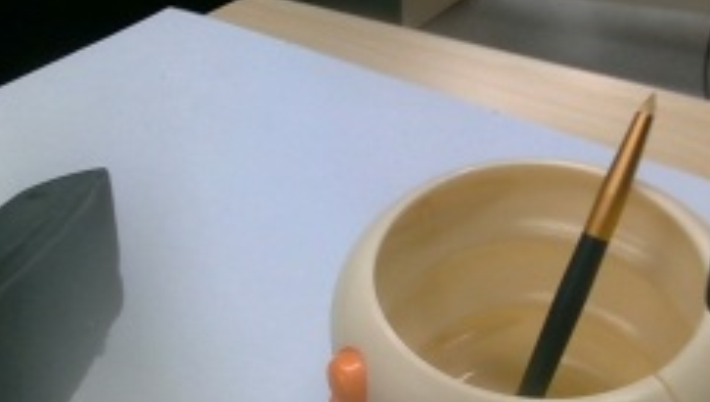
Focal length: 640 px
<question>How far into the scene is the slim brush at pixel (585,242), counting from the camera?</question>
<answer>6.6 in.</answer>
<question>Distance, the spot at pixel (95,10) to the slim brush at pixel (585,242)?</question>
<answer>33.9 in.</answer>
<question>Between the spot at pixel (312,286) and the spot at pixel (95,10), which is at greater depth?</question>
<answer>The spot at pixel (95,10).</answer>
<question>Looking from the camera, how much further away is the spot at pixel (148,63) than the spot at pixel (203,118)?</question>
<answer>3.6 in.</answer>
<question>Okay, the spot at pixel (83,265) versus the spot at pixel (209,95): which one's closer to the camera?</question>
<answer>The spot at pixel (83,265).</answer>
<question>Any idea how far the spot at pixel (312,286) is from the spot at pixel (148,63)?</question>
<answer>12.7 in.</answer>
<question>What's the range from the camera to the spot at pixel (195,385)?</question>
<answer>10.5 in.</answer>
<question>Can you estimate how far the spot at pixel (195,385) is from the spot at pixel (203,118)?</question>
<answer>8.8 in.</answer>
